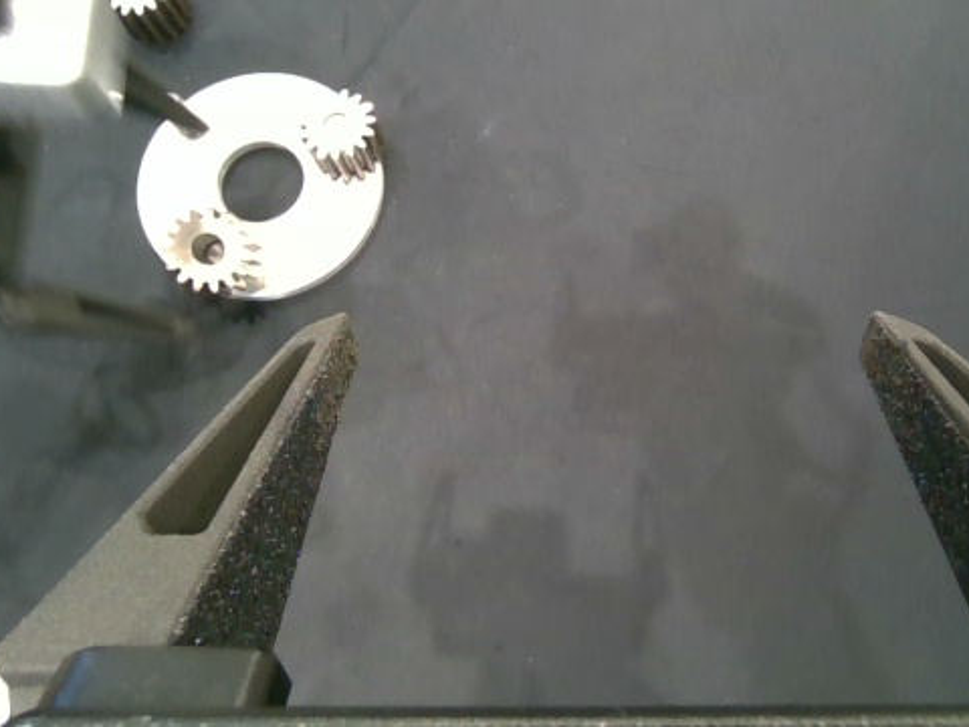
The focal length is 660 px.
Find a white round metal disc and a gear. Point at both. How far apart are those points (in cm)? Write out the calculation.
White round metal disc: at (253, 110), depth ≈ 38.2 cm
Gear: at (344, 140), depth ≈ 36.3 cm
Gap in the image plane ≈ 6.4 cm
Depth gap = 38.2 − 36.3 = 1.9 cm
Distance = √(gap in the image plane² + depth gap²) = √(6.4² + 1.9²) = 6.7 cm
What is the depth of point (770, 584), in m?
0.345
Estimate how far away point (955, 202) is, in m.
0.390
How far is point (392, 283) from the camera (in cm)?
37.2
